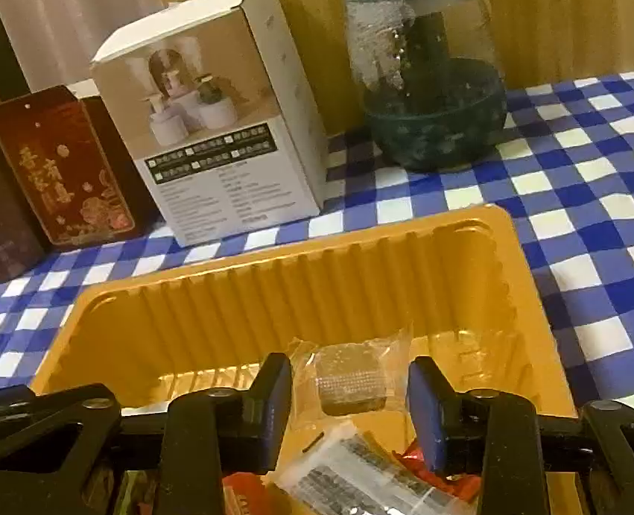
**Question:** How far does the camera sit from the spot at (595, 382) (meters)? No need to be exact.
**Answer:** 0.26

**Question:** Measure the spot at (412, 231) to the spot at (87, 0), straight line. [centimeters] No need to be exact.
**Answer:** 133

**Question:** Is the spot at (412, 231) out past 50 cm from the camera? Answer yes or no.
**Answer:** no

